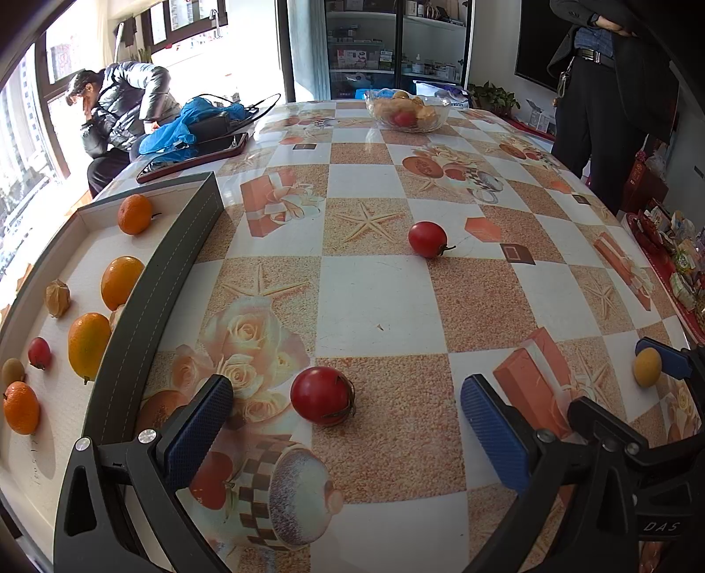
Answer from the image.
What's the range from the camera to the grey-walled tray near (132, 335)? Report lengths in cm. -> That's 10 centimeters.
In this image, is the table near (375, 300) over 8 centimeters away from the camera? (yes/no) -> yes
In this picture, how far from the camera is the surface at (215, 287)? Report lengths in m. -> The depth is 0.15 meters.
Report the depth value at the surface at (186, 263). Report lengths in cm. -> It's 15 centimeters away.
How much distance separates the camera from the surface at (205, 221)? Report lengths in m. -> The camera is 0.17 meters from the surface at (205, 221).
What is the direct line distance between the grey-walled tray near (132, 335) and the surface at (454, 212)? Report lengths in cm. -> The distance is about 23 centimeters.
